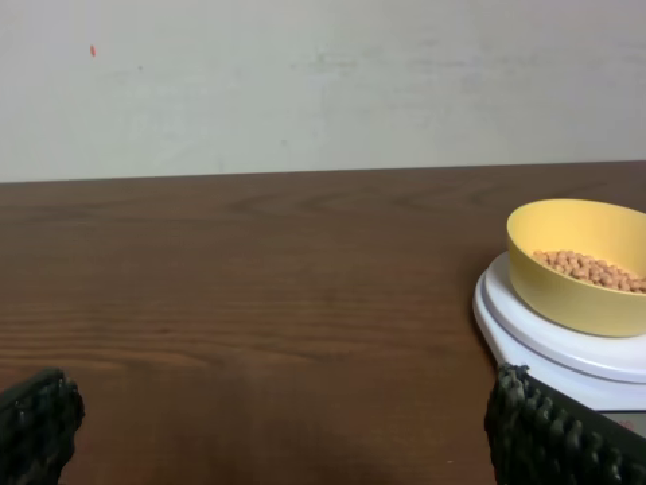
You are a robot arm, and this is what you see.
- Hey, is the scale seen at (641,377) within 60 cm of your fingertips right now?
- Yes
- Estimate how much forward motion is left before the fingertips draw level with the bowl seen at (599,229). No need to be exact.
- About 23 cm, forward only.
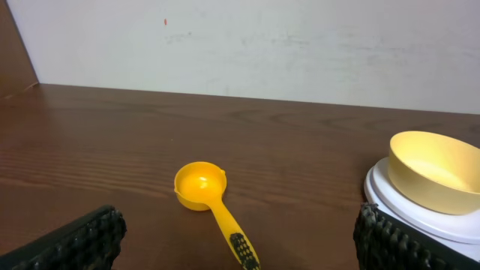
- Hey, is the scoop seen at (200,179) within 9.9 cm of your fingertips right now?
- No
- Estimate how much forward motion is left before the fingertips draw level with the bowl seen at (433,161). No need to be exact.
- About 20 cm, forward only.
